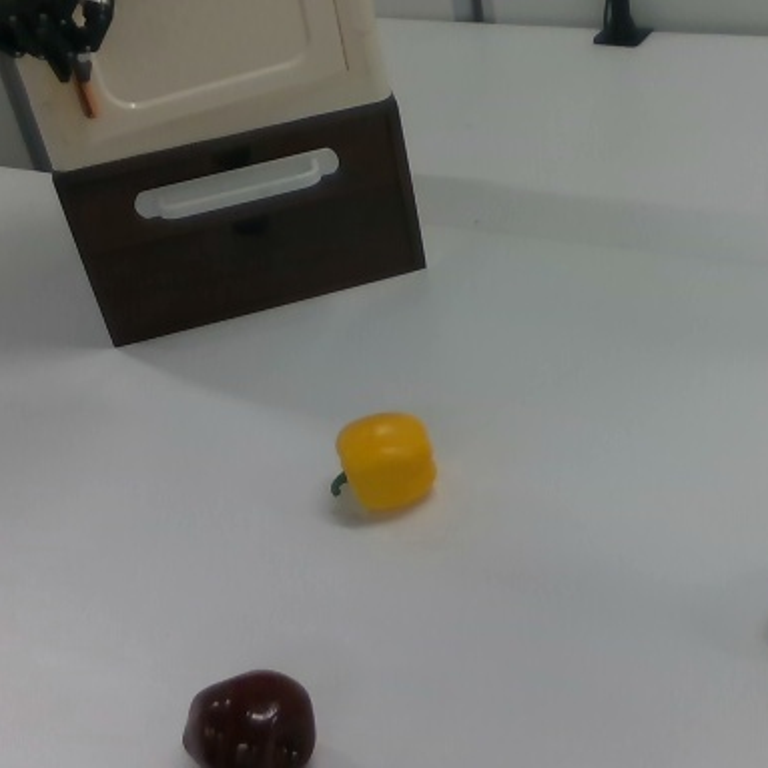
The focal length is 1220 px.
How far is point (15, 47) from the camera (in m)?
1.050
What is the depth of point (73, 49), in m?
1.056
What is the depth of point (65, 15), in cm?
101.7
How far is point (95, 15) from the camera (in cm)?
101.7
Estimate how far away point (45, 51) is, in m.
1.057
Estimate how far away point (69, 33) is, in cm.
104.2
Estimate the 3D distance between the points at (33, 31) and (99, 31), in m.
0.057
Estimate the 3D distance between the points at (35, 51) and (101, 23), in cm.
7.5
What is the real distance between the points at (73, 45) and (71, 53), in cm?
1.1
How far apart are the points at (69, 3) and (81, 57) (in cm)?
7.9
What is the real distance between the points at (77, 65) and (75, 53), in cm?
2.0
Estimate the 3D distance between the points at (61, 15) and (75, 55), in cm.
5.3
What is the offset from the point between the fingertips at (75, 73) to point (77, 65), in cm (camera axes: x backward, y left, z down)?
2.7, -1.1, -0.2
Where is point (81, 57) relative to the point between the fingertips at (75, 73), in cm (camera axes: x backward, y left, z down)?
3.1, -1.5, -0.9
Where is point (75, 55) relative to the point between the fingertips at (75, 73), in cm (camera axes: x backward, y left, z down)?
4.2, -1.4, -0.8
